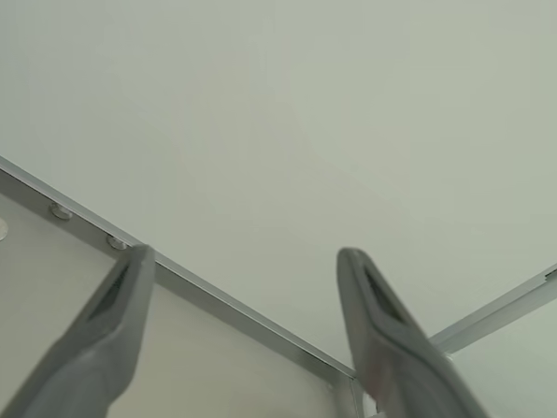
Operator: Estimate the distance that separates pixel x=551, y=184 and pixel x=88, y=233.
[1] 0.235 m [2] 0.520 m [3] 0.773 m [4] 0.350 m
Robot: 3
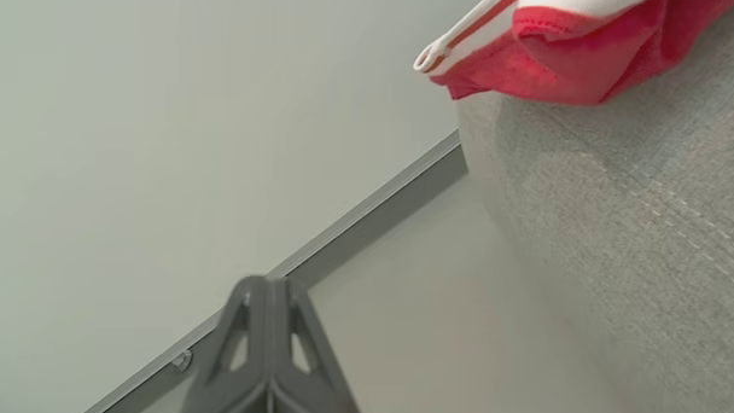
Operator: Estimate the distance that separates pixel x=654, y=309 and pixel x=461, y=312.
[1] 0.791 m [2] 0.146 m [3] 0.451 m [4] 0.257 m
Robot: 3
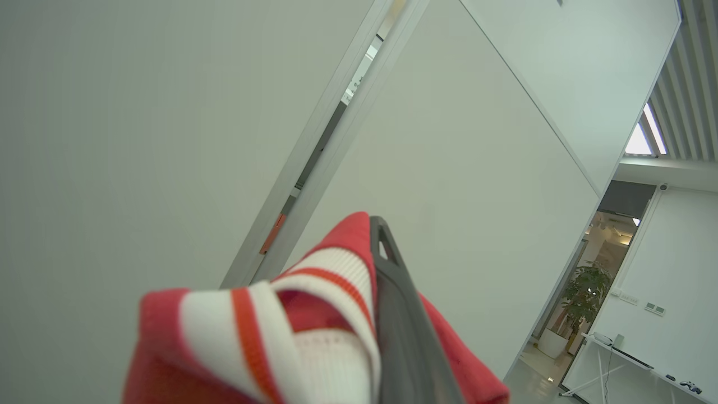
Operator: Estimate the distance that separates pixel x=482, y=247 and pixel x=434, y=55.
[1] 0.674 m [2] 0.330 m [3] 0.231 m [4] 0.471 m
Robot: 4
